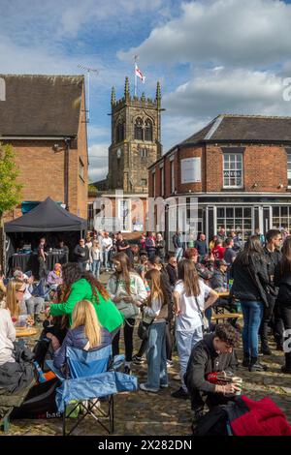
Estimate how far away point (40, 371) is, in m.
5.277
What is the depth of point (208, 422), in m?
3.260
